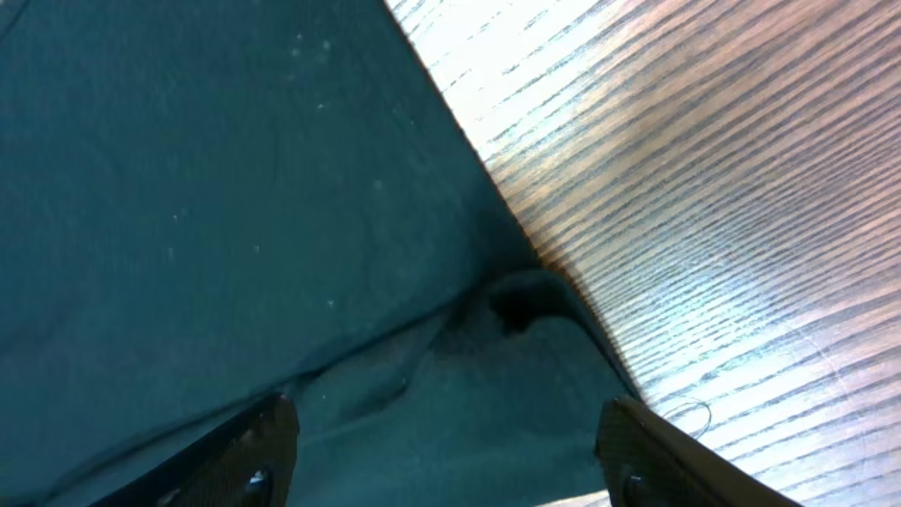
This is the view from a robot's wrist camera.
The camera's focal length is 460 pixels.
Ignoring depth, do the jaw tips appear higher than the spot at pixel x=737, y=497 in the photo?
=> yes
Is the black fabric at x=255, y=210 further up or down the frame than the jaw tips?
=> up
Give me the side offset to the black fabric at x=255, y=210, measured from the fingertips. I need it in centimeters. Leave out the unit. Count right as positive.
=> -9.0
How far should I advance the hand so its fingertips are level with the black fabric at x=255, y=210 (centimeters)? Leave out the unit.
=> 12.9
